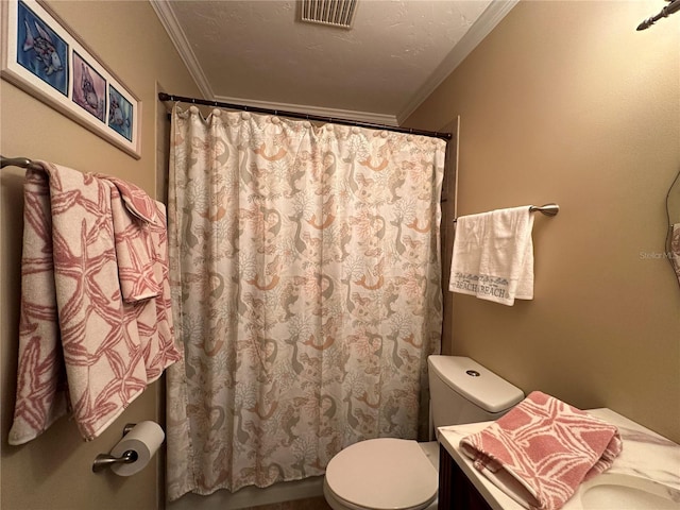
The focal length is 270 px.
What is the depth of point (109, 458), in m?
0.842
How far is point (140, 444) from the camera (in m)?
0.866
